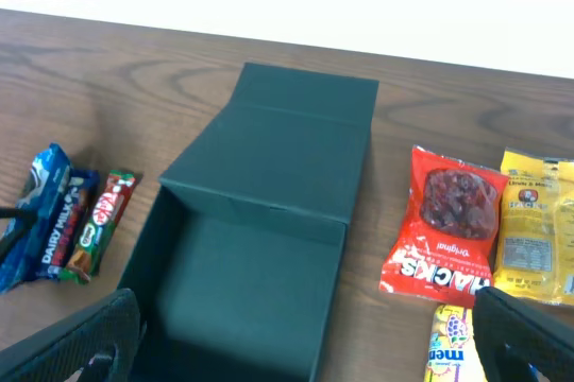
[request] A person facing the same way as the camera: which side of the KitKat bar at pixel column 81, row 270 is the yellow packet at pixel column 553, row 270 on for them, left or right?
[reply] Right.
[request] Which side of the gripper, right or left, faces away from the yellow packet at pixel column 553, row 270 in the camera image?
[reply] Left.
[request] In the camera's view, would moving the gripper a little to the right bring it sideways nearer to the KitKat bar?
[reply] No.
